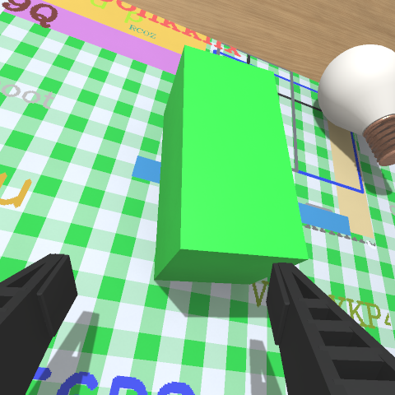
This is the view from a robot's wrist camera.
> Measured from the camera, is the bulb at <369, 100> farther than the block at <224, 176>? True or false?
True.
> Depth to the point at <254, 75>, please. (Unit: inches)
Around 5.9 in.
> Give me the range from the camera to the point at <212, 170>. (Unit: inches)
Around 4.4 in.
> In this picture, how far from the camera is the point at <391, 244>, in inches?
Around 7.6 in.
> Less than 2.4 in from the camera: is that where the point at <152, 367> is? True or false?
False.
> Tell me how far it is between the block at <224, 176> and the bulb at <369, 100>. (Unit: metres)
Around 0.140 m.
